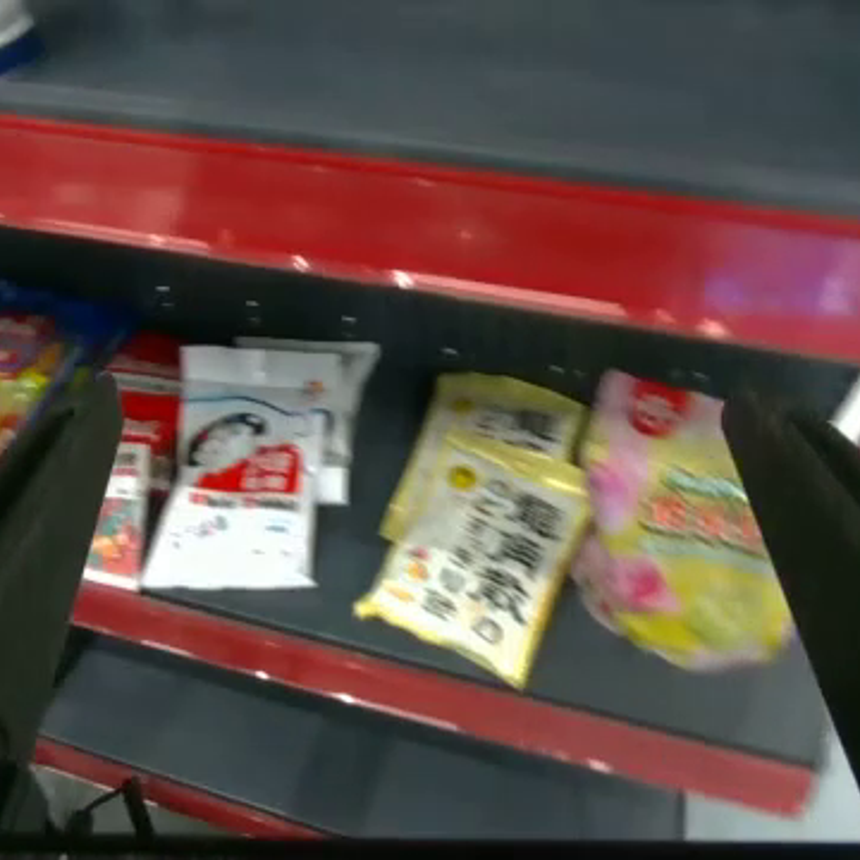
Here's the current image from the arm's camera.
### What's the yellow snack bag at (x=469, y=581)'s width? Use m.
0.117

### In this picture, how far from the camera is the yellow snack bag at (x=469, y=581)? Use m.
0.589

